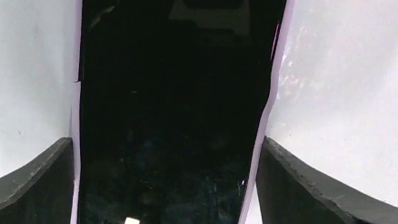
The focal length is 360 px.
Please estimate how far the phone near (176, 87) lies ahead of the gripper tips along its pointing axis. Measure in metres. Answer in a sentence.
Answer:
Along the gripper's pointing direction, the phone near (176, 87) lies ahead of the fingertips by 0.01 metres.
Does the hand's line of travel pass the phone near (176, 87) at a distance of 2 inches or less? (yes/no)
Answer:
Yes
